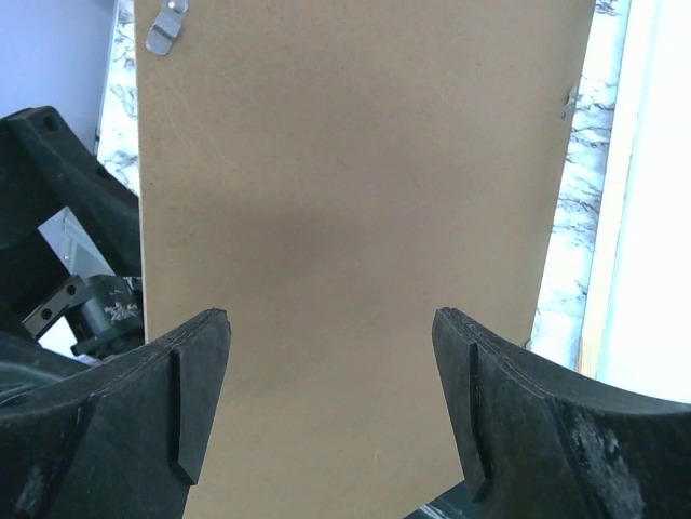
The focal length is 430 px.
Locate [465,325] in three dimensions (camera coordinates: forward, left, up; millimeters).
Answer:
(121, -33, -18)

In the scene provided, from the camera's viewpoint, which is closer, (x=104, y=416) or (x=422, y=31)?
(x=104, y=416)

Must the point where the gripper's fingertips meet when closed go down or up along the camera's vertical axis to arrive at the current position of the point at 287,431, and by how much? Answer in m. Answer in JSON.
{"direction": "down", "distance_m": 0.056}

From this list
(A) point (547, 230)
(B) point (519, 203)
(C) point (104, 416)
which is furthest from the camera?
(A) point (547, 230)

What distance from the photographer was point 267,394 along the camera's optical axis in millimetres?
175

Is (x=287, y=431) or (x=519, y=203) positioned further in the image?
(x=519, y=203)

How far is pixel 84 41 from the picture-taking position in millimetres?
583

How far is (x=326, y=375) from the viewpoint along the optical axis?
0.644 ft

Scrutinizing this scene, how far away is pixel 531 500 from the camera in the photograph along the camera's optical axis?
0.243ft

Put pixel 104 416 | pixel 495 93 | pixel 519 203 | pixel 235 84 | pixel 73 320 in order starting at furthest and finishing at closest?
pixel 73 320
pixel 519 203
pixel 495 93
pixel 235 84
pixel 104 416

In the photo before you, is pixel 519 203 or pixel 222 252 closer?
pixel 222 252

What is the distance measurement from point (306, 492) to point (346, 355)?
0.236 feet

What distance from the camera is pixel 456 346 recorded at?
123 millimetres

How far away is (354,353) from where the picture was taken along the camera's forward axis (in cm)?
20.6

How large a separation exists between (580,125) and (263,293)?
0.928ft

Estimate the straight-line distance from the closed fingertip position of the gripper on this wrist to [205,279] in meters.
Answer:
0.05

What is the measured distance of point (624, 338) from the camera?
32.8 centimetres

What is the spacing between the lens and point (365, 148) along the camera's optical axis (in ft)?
0.59

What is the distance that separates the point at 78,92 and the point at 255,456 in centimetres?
64.8

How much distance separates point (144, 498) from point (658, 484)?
8.9 centimetres

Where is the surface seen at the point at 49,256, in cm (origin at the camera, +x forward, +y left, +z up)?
(23.0, 16.4, 0.3)

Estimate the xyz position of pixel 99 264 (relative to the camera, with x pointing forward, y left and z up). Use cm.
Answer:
(65.8, 38.9, -0.4)

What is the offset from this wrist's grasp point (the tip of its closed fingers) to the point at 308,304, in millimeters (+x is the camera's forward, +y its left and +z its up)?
(30, 11, 2)

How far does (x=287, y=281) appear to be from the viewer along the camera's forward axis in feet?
0.56

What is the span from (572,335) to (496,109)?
20.7cm

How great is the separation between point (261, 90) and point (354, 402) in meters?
0.15

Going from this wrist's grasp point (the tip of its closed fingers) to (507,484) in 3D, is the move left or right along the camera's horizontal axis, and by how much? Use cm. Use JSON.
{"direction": "right", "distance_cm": 3.8}
